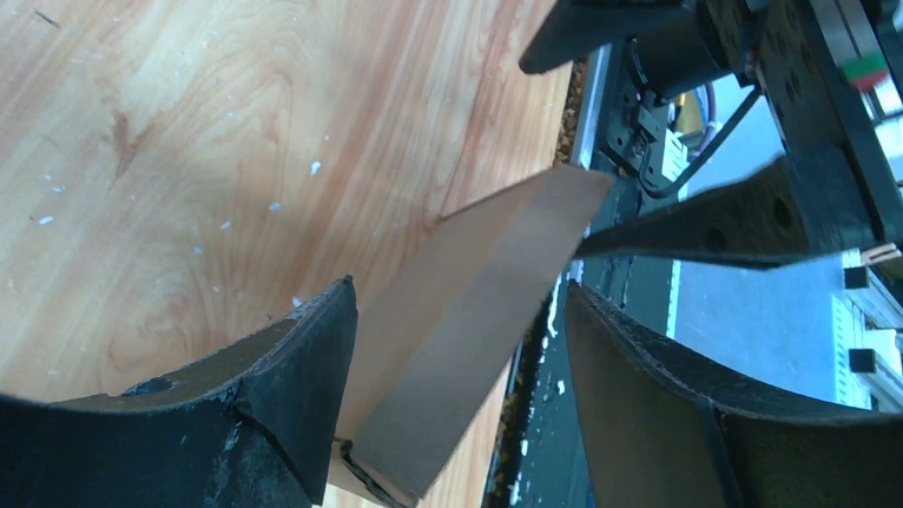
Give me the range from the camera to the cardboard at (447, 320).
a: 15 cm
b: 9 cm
a
